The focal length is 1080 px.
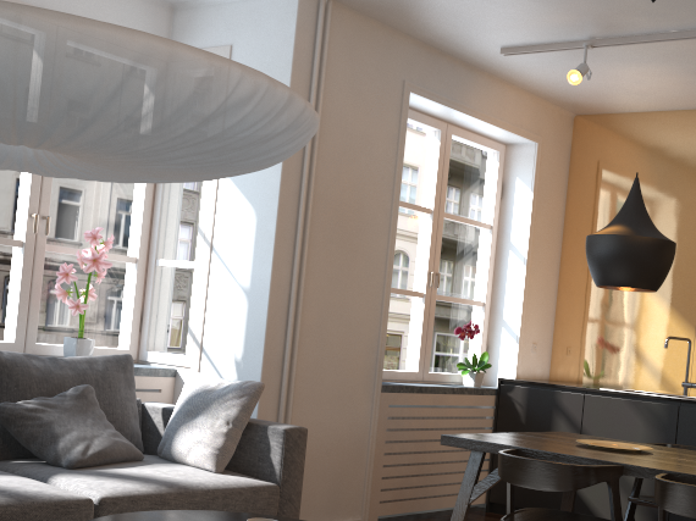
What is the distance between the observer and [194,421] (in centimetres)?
484

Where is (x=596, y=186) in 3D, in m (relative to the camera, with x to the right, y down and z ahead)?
(1.74, -0.52, 7.49)

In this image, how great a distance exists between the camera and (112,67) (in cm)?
221

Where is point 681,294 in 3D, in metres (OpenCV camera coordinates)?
(2.20, 0.22, 6.97)

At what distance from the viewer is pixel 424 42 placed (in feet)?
20.5

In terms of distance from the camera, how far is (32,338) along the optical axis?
5531 millimetres

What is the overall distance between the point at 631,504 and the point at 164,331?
27418 mm

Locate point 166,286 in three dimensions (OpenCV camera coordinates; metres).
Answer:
(-5.26, 0.77, 32.16)

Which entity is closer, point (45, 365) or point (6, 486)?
point (6, 486)

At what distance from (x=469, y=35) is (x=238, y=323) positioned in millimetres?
2046

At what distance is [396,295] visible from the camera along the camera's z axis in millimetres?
51826

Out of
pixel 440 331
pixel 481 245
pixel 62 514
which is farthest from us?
pixel 440 331

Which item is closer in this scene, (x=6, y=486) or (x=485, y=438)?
(x=6, y=486)

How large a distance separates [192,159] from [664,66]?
13.8 feet

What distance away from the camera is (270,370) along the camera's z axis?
5450 millimetres

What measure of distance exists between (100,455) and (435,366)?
48.6 metres

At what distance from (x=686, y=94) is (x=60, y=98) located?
5.27 metres

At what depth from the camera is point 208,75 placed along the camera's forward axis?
2310mm

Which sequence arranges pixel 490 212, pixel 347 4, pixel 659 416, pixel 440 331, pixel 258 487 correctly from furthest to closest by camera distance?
pixel 440 331, pixel 490 212, pixel 659 416, pixel 347 4, pixel 258 487

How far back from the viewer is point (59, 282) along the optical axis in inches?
217

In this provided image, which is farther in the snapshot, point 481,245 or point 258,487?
point 481,245

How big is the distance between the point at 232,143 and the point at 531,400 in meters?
4.63

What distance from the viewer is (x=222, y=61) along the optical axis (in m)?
2.33
